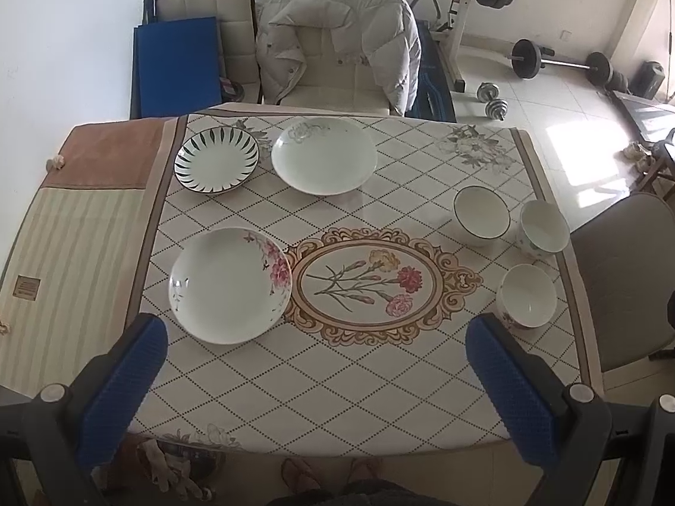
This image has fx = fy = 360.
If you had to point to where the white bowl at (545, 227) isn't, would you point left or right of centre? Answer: left
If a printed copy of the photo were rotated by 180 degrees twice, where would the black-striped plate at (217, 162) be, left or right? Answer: left
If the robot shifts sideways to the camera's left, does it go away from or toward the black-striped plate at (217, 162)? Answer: toward
